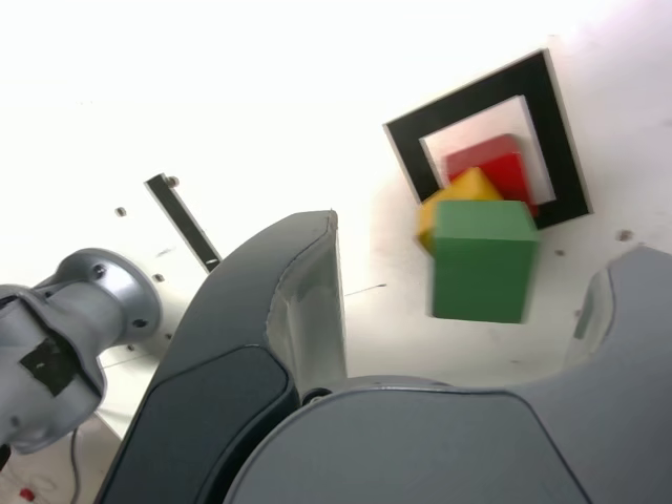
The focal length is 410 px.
In three-dimensional space, how far apart are the yellow cube located at (471,186) and the spot at (74,239)? Report lengths in centimeters. Spell it out. -> Thirty-five centimetres.
In three-dimensional space, how far apart are the spot at (597,100) and the red cube located at (494,169)? Report lengths in centimeters. Spell it out. -> Seven centimetres.
In three-dimensional space, how far apart are the spot at (533,111) and the spot at (30,315)? Report lengths in centimeters. Spell it out. -> Thirty-seven centimetres.
In three-dimensional space, how far apart are the spot at (377,96) and the spot at (554,278)? Report lengths in centimeters. Spell it out. -> Eighteen centimetres.
Check whether the spot at (597,100) lies at a greater depth than the spot at (554,278). -> No.
How far back from the lens is the yellow cube located at (471,186)? Report lengths in centimeters. Spell it out. -> Twenty-one centimetres.
